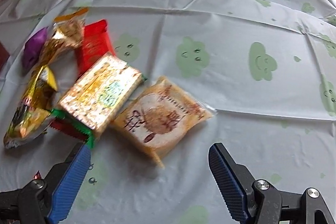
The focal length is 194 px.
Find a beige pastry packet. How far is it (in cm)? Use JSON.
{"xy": [161, 116], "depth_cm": 17.7}
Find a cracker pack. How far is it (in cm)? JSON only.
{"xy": [101, 95], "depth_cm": 18.1}
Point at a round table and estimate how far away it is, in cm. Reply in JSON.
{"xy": [260, 124], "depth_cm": 18.3}
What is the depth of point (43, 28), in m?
0.31
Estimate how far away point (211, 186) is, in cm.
15.8
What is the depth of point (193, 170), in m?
0.17
